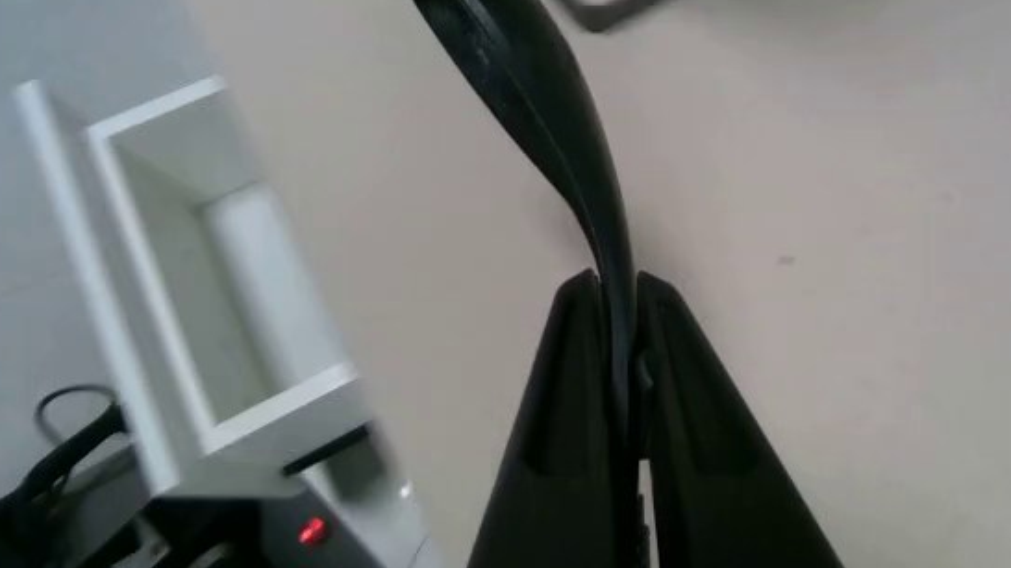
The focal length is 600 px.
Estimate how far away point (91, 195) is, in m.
0.499
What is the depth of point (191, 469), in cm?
43.5
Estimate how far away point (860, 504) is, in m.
0.184
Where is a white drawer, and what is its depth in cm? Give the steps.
Pixel: (232, 372)
Edge pixels: (140, 105), (274, 494)
Apparent span = √((274 - 140)² + (494 - 105)²) = 411 px
Actual span ≈ 38.1 cm
Depth = focal length × actual span / apparent span = 600 × 38.1 / 411 = 55.6 cm
